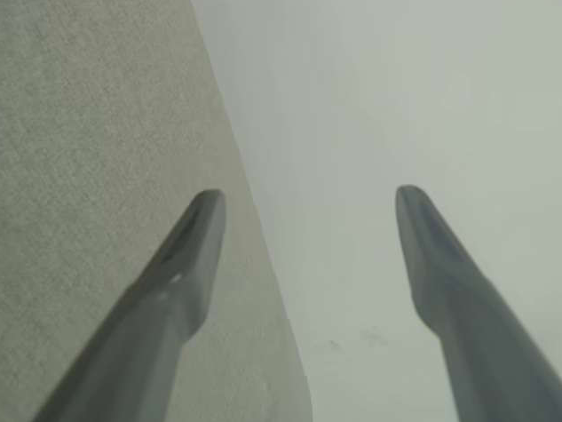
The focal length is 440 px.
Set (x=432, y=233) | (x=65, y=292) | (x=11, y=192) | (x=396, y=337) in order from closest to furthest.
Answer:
(x=432, y=233) → (x=11, y=192) → (x=65, y=292) → (x=396, y=337)

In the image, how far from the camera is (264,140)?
69.2 centimetres

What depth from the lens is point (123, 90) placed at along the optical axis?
24.8 cm

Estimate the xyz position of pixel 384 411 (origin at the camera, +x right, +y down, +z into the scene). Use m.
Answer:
(0.266, 0.511, 1.125)

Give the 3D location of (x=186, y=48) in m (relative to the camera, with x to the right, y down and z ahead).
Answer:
(-0.072, -0.124, 0.329)

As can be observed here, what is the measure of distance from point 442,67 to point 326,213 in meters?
0.316

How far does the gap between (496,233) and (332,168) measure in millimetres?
317

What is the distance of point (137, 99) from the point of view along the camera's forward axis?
261mm

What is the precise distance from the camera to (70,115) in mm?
209

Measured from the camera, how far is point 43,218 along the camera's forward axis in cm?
19.2

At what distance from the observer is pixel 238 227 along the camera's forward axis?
0.408 meters

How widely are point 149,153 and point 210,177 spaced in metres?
0.088

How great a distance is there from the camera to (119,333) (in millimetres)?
73

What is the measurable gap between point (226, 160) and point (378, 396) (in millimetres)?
905

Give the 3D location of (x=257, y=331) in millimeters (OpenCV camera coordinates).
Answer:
(-22, 116, 435)

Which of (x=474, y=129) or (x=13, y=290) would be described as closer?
(x=13, y=290)

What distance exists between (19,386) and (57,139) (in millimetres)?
101

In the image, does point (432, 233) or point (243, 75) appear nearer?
point (432, 233)

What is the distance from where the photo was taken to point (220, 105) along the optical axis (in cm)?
38.9

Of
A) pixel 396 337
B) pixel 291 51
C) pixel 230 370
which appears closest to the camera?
pixel 230 370

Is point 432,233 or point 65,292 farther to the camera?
point 65,292

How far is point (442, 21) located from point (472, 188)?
0.282 m

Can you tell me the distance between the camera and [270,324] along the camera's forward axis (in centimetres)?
47.7
